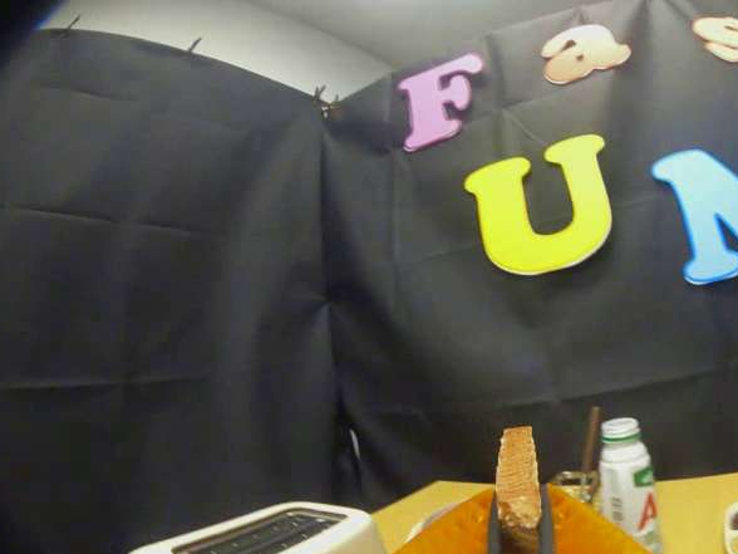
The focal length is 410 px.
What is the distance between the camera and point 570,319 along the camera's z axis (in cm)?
63.8

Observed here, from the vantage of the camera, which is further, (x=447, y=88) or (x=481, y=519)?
(x=447, y=88)

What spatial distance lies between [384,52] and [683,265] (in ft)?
6.483

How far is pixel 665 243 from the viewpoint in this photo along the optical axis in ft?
1.776

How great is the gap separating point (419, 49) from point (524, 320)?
185.9 centimetres

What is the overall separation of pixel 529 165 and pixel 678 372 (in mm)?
554

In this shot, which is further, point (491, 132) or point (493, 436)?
point (491, 132)

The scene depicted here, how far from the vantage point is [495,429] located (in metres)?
0.697

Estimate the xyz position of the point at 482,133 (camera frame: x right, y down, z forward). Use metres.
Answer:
(0.235, -0.389, 0.868)

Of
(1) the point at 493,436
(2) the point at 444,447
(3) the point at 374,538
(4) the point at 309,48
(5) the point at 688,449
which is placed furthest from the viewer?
(4) the point at 309,48

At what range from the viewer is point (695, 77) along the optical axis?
0.525 metres

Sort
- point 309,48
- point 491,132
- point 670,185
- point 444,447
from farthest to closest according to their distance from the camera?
point 309,48, point 491,132, point 444,447, point 670,185

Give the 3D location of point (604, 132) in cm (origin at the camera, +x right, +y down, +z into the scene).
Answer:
(43.2, -35.1, 66.0)

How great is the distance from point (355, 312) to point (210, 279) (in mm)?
363

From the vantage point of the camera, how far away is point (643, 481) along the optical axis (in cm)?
24.7

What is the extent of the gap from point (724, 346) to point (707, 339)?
3.3 cm

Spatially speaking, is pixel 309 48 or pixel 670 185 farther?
pixel 309 48

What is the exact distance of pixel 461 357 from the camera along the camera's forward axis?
2.537 feet

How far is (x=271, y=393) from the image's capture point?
85.1 cm

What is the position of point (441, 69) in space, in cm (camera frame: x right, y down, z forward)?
(13.9, -67.9, 100.4)

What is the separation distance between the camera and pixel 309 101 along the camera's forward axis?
119.2 cm

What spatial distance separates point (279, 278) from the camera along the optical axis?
966 mm

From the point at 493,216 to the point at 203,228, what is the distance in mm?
648
